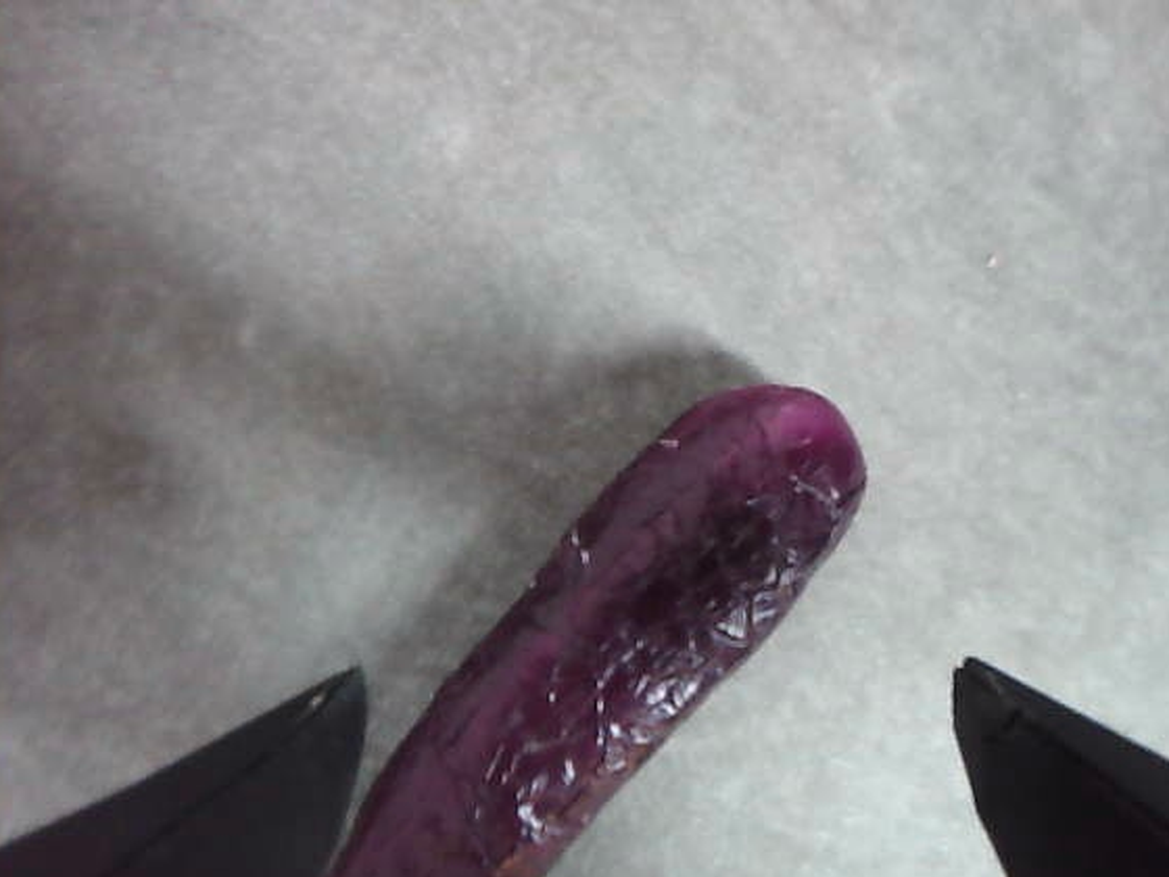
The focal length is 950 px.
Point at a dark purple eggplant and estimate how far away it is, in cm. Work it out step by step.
Pixel: (700, 543)
Edge pixels: (484, 640), (632, 772)
Apparent size = sqrt((632 - 484)^2 + (772 - 640)^2) = 198 px
Actual size: about 3.6 cm
Depth = focal length * actual size / apparent size = 950 * 3.6 / 198 = 17.3 cm
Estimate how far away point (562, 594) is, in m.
0.167
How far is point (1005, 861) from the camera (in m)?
0.118
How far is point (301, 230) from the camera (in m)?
0.187
